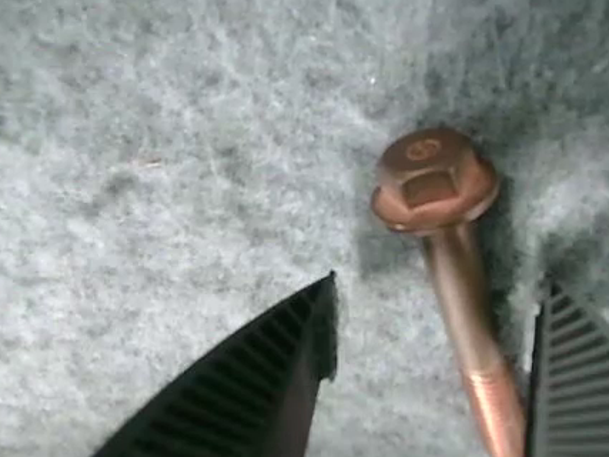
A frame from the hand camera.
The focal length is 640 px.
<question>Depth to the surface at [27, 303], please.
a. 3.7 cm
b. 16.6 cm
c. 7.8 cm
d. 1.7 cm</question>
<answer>b. 16.6 cm</answer>
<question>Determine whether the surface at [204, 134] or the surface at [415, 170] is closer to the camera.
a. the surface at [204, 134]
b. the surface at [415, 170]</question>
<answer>b. the surface at [415, 170]</answer>
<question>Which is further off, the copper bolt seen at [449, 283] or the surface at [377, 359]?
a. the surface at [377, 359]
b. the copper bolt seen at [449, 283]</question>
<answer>a. the surface at [377, 359]</answer>
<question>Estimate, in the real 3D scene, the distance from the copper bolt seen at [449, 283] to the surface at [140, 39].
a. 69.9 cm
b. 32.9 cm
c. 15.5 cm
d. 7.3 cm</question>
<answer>d. 7.3 cm</answer>
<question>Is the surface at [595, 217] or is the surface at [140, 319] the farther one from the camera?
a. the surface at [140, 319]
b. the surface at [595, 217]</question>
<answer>a. the surface at [140, 319]</answer>
